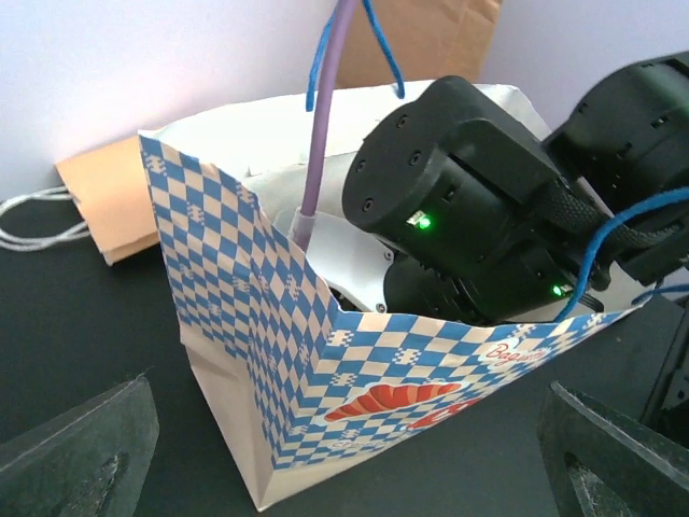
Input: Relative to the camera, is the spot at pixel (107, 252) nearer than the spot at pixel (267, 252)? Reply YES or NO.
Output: NO
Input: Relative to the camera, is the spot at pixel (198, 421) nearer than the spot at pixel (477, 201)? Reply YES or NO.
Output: NO
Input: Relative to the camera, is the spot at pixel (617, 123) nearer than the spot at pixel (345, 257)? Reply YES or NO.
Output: YES
